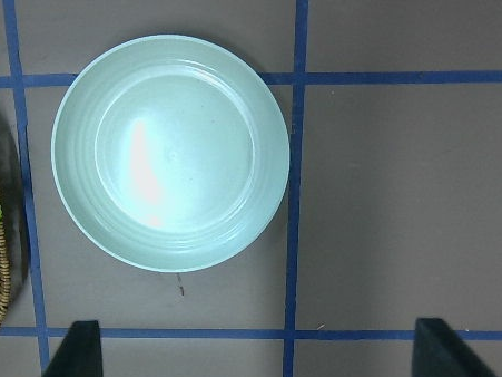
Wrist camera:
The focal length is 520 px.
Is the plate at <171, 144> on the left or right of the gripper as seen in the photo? Left.
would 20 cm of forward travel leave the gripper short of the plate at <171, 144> Yes.
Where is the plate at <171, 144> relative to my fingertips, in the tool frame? Left by 5.9 cm / up by 2.9 cm / forward by 29.9 cm.
